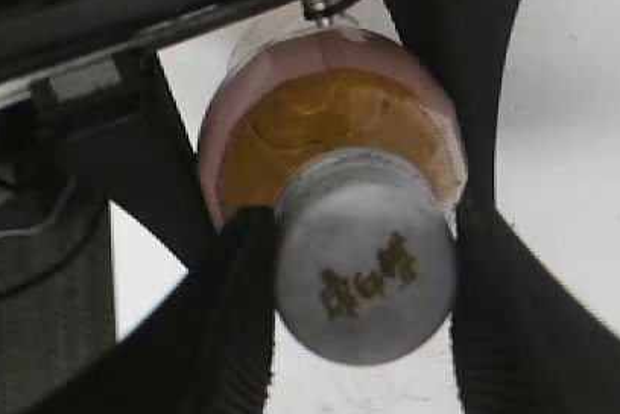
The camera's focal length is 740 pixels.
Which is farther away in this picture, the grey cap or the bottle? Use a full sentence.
Comparing the bottle and the grey cap, the more distant object is the bottle.
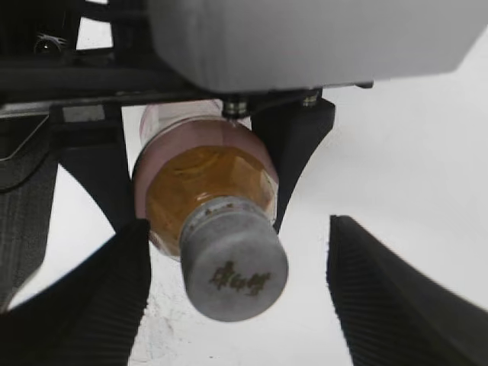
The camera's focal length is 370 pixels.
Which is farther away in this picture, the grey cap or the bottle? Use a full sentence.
Comparing the bottle and the grey cap, the more distant object is the bottle.
